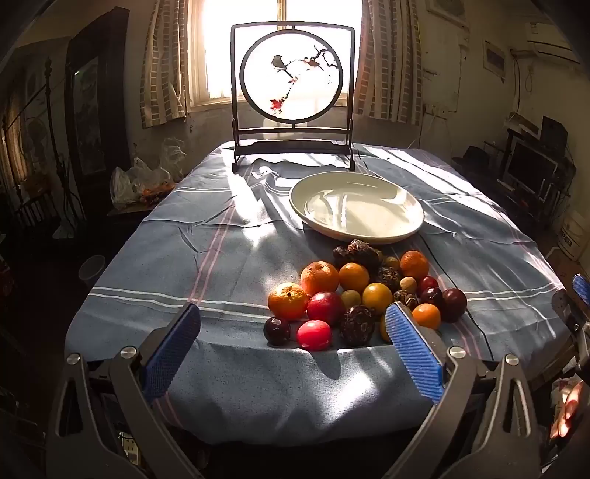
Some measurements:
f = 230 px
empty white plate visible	Yes
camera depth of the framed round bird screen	55 centimeters
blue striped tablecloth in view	Yes
